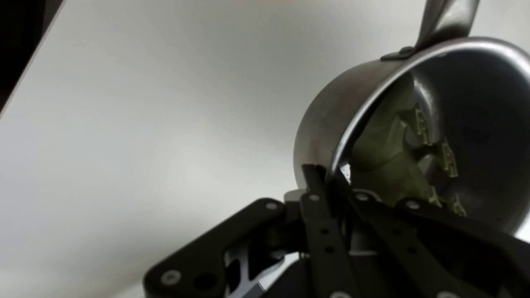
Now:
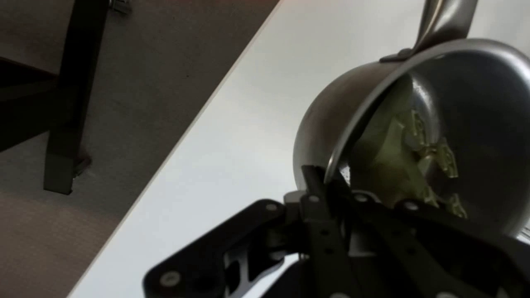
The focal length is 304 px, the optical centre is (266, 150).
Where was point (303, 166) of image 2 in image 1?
on the gripper
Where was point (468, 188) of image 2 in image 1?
moved
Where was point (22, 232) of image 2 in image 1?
out of view
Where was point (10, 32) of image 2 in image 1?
out of view
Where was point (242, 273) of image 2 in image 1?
on the gripper
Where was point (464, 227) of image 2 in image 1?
on the gripper
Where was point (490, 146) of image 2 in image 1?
moved
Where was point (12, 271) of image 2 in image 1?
out of view
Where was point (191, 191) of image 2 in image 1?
out of view
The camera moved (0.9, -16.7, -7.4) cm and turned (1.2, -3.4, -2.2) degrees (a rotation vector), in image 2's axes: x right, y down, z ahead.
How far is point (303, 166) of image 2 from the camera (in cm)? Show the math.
Match in image 1: it moves with the camera, so can't triangulate
Depth by eye ≈ 16.5 cm
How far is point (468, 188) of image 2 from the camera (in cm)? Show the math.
Match in image 1: it moved, so can't triangulate
Depth by eye ≈ 22.5 cm
